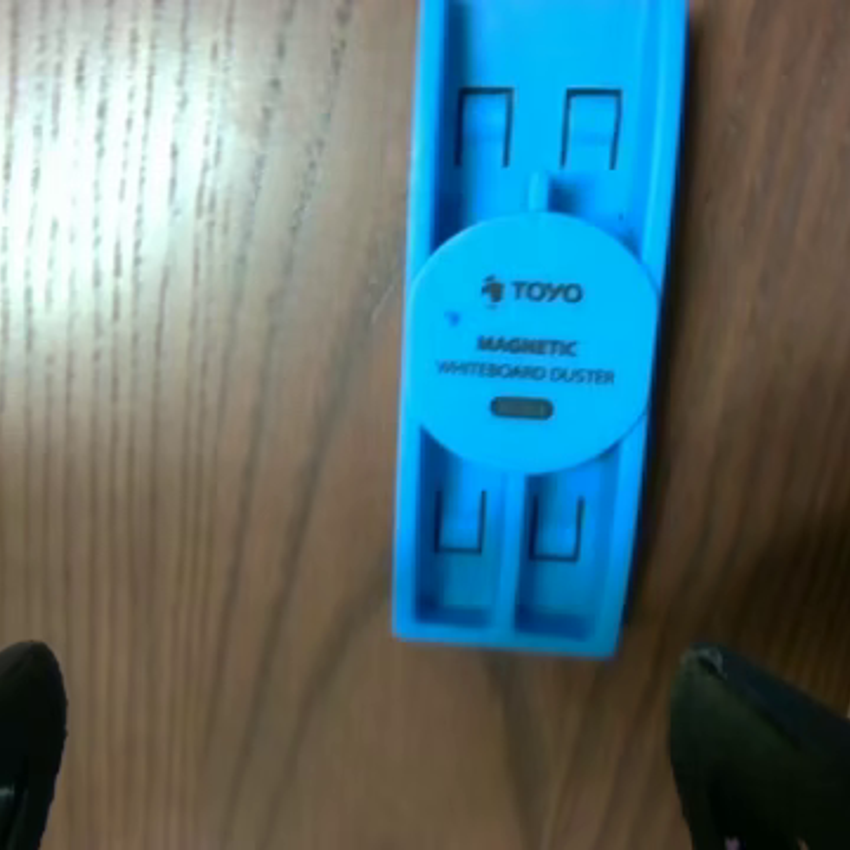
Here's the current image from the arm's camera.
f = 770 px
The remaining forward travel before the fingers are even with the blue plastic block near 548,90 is 99 mm.
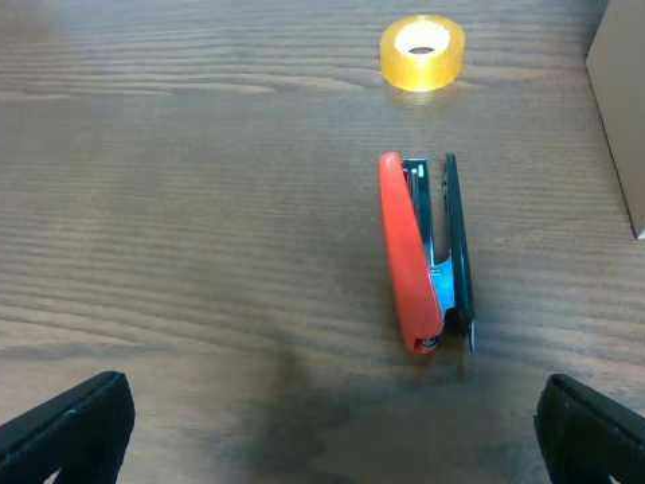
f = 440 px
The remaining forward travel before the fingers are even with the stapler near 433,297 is 79 mm.
